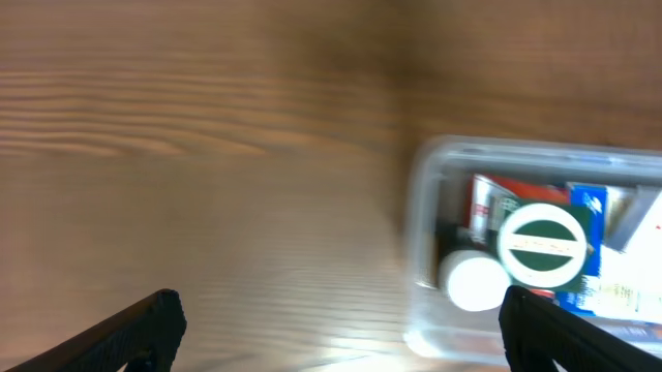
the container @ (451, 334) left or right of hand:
right
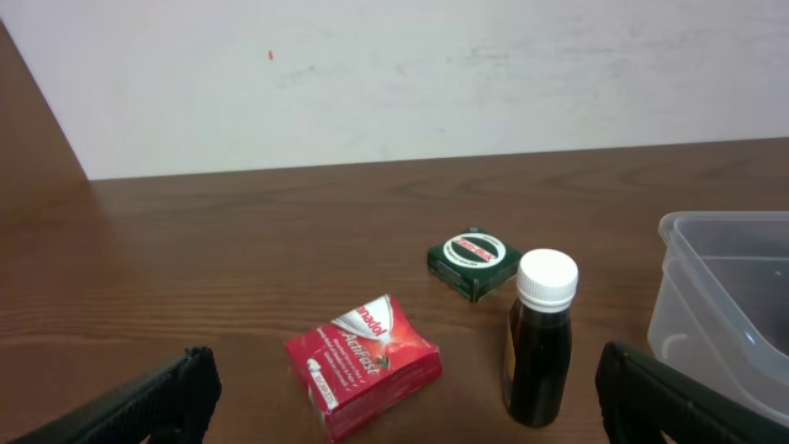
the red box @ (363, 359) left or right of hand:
left
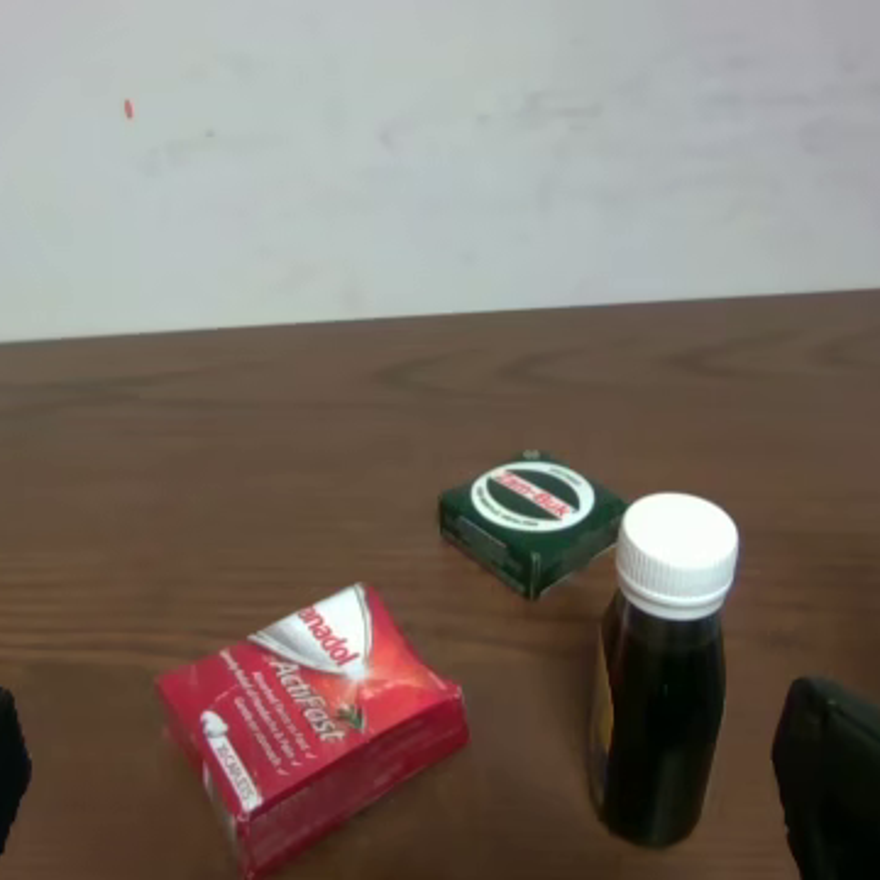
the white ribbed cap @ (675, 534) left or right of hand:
right
